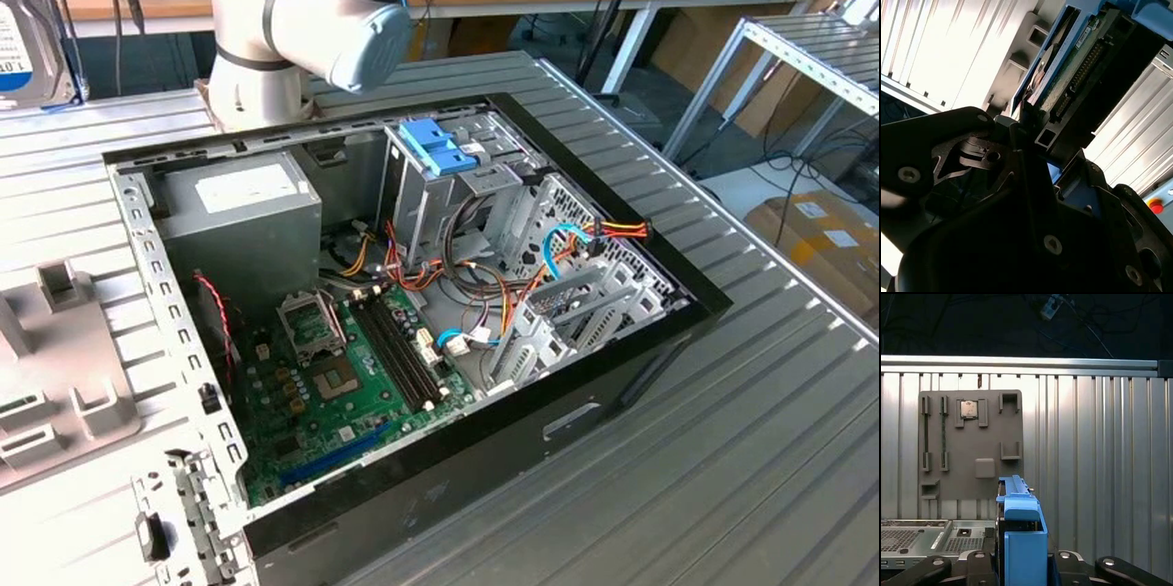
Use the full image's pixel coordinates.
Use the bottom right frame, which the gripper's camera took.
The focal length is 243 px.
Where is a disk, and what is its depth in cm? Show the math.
Location: (1022, 539)
Edge pixels: (995, 531), (1047, 531)
Apparent size = 1047 − 995 = 52 px
True size ≈ 2.5 cm
Depth = focal length × true size ÷ apparent size = 243 × 2.5 ÷ 52 = 11.7 cm
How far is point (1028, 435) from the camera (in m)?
0.501
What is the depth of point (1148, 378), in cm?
51.8
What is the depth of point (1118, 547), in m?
0.501
